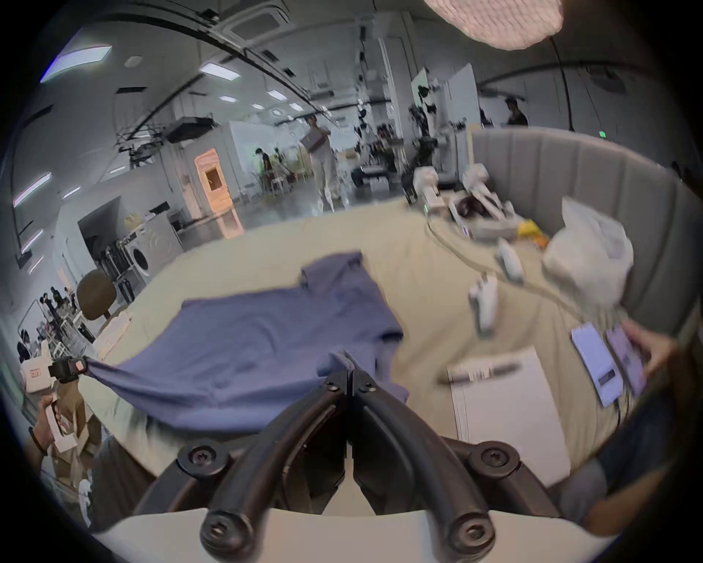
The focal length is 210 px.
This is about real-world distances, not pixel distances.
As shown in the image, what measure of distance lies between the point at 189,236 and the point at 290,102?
5.265 m

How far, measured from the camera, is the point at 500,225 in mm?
476

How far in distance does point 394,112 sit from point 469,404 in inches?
247.45

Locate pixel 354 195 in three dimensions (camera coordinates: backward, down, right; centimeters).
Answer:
(-331.8, -146.1, 4.0)

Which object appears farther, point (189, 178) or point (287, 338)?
point (189, 178)

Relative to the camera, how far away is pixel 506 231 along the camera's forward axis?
18.82 inches

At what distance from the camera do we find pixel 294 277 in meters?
0.558

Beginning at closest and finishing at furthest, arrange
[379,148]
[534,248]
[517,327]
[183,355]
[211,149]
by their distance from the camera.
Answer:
[517,327] < [183,355] < [534,248] < [379,148] < [211,149]

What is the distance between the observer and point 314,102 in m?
5.076

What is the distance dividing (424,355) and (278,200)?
5038mm

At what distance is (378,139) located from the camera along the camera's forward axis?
3204mm

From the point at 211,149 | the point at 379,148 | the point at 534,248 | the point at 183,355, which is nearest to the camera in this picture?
the point at 183,355

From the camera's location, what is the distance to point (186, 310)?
1.716 ft

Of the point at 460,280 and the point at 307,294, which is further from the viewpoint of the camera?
the point at 307,294

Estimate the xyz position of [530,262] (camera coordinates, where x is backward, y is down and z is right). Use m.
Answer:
(-0.410, -0.051, 0.465)

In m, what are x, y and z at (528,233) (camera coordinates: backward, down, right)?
(-0.487, -0.151, 0.553)

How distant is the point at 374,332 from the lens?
1.124ft

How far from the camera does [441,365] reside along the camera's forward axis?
0.278 metres

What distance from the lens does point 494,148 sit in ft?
2.025

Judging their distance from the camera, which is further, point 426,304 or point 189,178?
point 189,178

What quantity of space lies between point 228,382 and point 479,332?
44.7 centimetres

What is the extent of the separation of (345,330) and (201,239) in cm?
445.4

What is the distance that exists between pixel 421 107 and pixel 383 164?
1.909 meters
